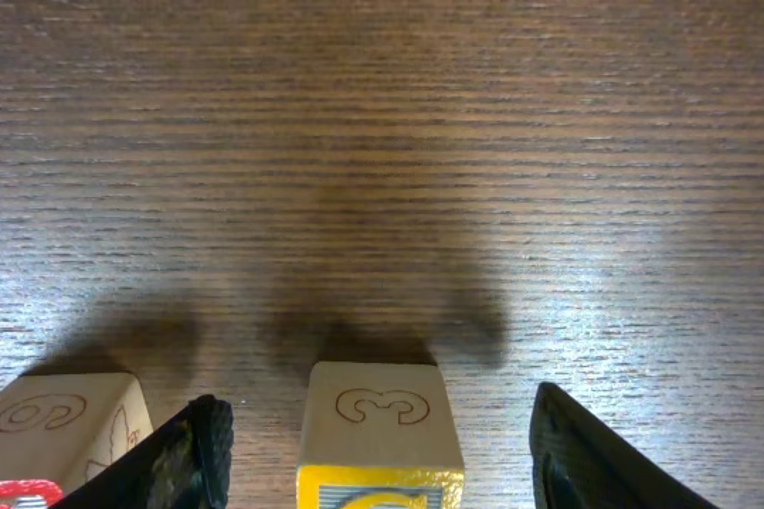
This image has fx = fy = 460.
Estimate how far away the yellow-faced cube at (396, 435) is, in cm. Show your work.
Physical size ≈ 2.9 cm
Endpoints: (302, 435), (455, 435)
Size in pixels = 455 - 302 = 153 px
Distance = focal length · physical size / size in pixels = 460 · 2.9 / 153 = 8.7 cm
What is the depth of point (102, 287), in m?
0.099
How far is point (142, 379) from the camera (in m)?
0.109
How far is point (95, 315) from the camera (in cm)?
10.2
